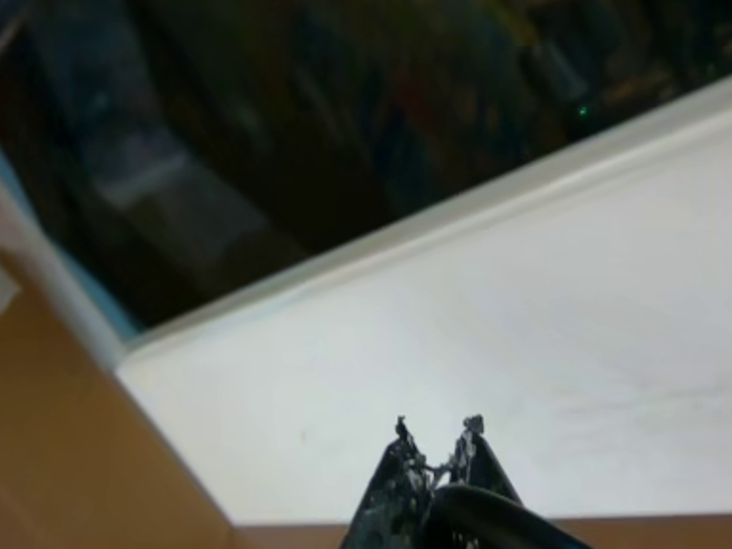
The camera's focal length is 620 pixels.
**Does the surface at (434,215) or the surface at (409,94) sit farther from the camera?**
surface at (409,94)

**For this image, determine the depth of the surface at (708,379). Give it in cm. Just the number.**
50.8

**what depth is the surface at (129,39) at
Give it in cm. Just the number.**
98.1

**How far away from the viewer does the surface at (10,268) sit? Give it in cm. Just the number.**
101.3

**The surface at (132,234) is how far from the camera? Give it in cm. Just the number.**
104.4

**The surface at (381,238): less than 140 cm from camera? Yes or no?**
yes

